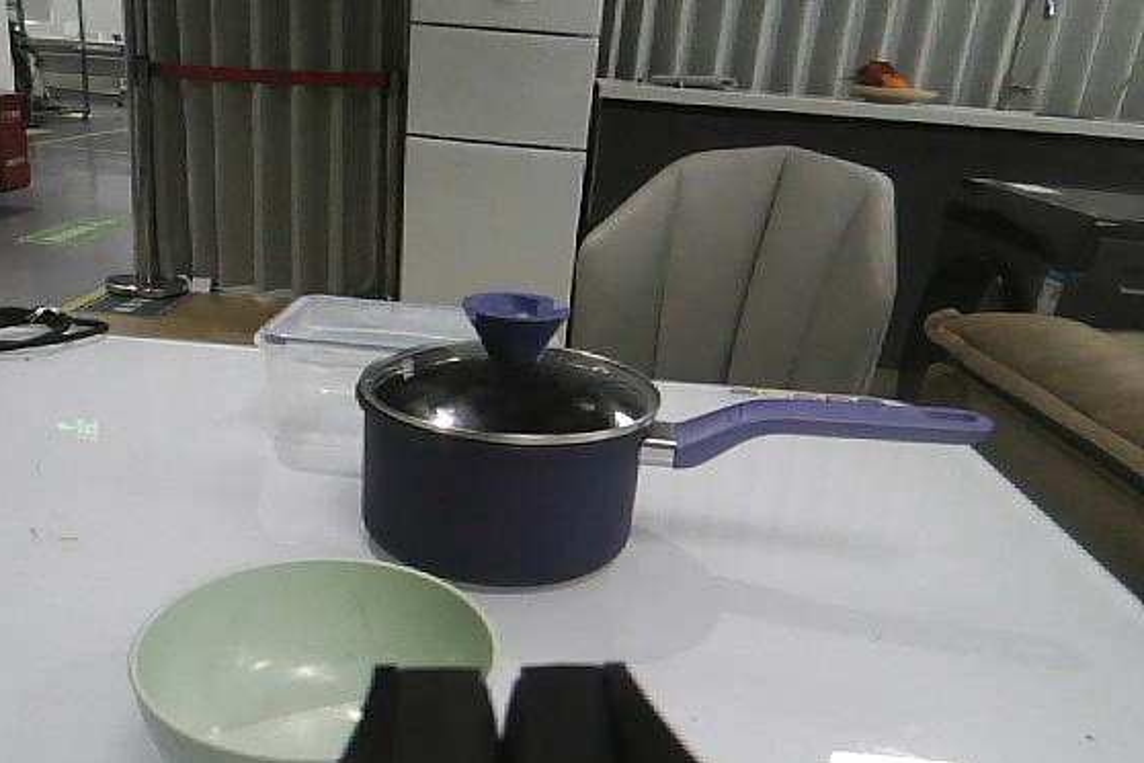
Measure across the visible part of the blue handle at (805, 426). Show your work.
Real size ≈ 16.2 cm
Opposite edges: (675, 437), (975, 413)
Size in pixels = √((975 - 675)² + (437 - 413)²) = 301 px
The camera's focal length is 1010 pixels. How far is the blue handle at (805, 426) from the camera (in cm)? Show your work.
Depth = focal length × real size / size in pixels = 1010 × 16.2 / 301 = 54.4 cm
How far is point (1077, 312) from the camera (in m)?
1.78
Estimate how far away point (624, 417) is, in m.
0.56
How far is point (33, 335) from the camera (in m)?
0.89
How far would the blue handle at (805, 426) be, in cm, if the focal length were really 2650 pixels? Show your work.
Depth = focal length × real size / size in pixels = 2650 × 16.2 / 301 = 142.6 cm
